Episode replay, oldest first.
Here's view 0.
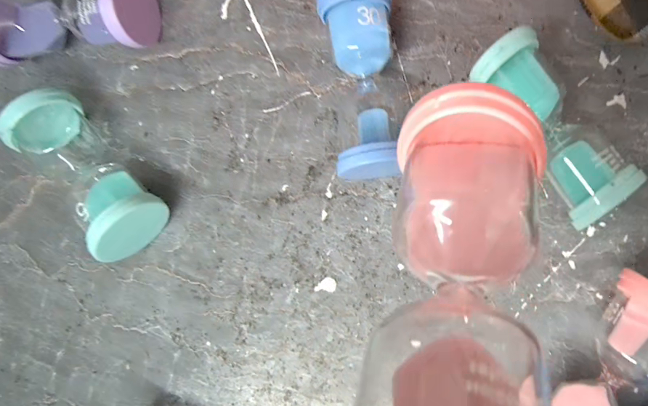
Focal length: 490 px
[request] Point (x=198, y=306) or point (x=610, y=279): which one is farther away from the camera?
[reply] Looks like point (x=198, y=306).
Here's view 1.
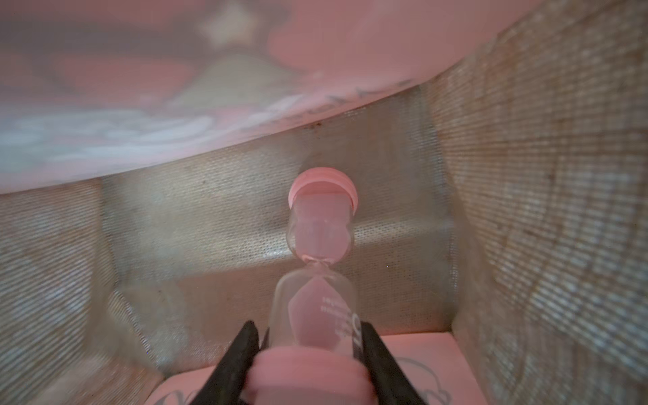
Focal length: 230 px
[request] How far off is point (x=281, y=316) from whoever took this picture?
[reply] Estimated at 85 mm.
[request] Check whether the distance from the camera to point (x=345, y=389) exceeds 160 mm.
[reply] no
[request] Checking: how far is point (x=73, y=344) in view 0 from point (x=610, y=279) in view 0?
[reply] roughly 327 mm
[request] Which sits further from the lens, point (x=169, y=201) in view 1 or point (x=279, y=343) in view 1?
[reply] Point (x=169, y=201) in view 1 is the farther one.
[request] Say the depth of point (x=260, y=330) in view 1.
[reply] I'd estimate 181 mm.
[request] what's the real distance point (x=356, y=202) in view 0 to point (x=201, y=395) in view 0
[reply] I get 139 mm.
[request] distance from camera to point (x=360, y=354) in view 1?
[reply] Close to 82 mm.
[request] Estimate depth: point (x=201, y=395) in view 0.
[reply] Somewhere near 327 mm.
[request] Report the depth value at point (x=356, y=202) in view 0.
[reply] Depth: 301 mm.
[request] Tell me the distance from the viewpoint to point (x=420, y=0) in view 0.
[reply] It's 293 mm away.
